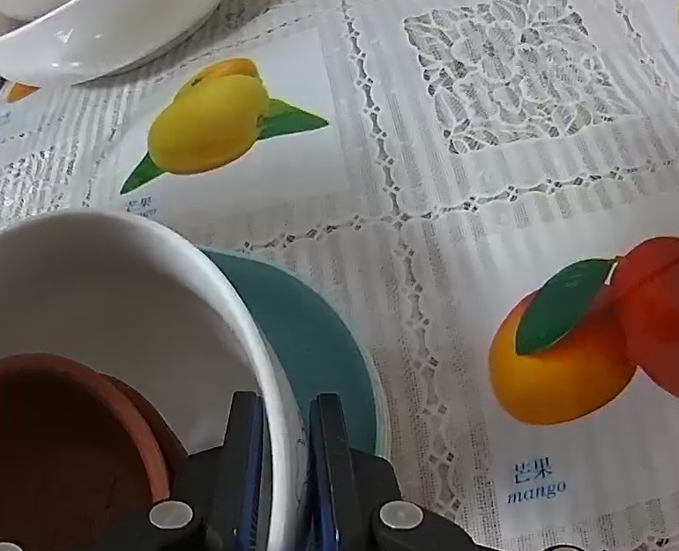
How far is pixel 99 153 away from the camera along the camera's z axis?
0.237m

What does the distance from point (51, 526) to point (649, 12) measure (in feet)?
0.972

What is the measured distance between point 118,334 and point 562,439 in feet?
0.407

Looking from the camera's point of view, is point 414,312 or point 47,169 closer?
point 414,312

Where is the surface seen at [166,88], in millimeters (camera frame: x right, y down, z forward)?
(-83, -91, 244)

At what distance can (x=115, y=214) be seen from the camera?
4.51 inches

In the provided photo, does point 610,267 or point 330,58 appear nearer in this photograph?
point 610,267

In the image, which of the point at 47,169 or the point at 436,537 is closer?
the point at 436,537

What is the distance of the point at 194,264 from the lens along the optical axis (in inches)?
4.15

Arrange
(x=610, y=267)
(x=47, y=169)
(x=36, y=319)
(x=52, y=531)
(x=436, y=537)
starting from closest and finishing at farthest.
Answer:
(x=436, y=537) → (x=52, y=531) → (x=36, y=319) → (x=610, y=267) → (x=47, y=169)

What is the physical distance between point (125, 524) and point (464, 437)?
99 mm

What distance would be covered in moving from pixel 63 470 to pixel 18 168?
0.204 m

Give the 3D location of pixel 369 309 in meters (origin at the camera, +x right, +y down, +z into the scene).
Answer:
(0.009, 0.011, 0.169)

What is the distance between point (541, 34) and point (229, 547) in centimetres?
22.3

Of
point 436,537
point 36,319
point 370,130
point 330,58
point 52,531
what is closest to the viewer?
point 436,537

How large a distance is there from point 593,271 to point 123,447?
14.1 cm

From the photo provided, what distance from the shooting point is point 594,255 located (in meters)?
0.159

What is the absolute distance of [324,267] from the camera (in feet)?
0.590

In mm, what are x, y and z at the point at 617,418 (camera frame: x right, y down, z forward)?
(79, 40, 136)

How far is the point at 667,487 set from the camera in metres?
0.123

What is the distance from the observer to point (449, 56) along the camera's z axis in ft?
0.694

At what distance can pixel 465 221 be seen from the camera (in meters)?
0.176

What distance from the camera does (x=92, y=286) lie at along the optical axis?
0.431 ft
